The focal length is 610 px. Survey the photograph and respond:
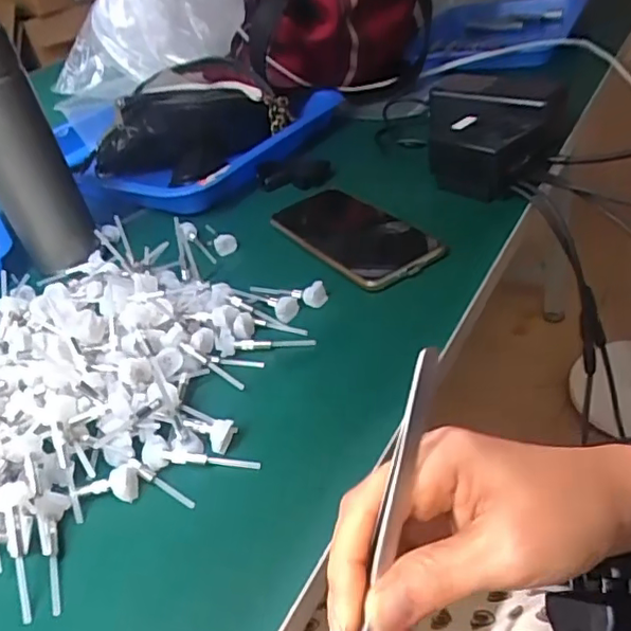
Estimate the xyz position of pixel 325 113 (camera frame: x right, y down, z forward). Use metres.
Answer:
(0.011, -0.230, 0.699)

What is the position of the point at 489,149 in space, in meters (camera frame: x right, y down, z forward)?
(0.143, -0.136, 0.502)

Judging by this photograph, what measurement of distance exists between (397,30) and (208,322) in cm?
51.9

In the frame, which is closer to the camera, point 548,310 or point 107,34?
point 107,34

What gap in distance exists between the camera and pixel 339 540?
0.23m

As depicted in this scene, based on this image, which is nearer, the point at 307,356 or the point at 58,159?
the point at 307,356

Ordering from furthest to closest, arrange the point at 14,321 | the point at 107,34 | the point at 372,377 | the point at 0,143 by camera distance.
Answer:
the point at 107,34 > the point at 0,143 > the point at 14,321 > the point at 372,377

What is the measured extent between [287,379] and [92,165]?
0.44m

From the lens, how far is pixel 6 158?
0.52m

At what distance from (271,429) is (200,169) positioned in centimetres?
41.1

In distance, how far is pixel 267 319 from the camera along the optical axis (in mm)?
448

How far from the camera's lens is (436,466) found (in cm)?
23.5

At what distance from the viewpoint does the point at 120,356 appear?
39.7 centimetres

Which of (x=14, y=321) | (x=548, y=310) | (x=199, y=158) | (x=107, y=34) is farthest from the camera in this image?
(x=548, y=310)

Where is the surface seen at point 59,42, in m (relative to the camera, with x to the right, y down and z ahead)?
(-0.827, -0.882, 1.979)

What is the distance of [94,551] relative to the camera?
12.55 inches

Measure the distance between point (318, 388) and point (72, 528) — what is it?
162 mm

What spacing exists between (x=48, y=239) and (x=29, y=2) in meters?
1.93

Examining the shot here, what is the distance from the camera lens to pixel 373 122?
70.1 cm

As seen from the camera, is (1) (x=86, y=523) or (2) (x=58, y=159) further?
(2) (x=58, y=159)

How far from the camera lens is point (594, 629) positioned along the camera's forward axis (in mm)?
269

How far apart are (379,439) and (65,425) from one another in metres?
0.18

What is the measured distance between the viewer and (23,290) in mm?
540
